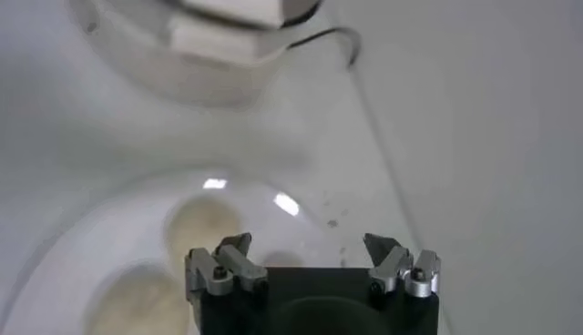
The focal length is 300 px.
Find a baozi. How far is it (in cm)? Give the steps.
Location: (202, 228)
Endpoints: (168, 249), (229, 206)
Size in the image = sqrt((229 - 168)**2 + (249 - 206)**2) = 75 px
Actual size ~ 7.7 cm
Distance = focal length * actual size / size in the image = 300 * 7.7 / 75 = 30.8 cm
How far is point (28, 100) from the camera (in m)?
0.307
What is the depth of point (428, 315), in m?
0.134
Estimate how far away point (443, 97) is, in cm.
47.2
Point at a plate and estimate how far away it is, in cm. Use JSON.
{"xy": [83, 255], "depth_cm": 27.0}
